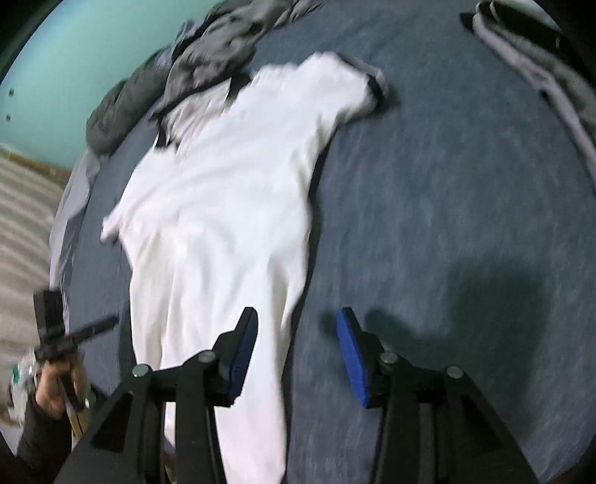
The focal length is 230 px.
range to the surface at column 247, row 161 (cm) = 24
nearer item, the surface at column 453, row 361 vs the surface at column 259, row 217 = surface at column 453, row 361
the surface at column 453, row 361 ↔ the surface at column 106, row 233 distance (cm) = 64
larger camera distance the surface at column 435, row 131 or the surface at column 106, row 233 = surface at column 106, row 233
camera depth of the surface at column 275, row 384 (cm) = 16
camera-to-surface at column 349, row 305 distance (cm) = 15
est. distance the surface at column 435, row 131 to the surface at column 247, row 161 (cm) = 20
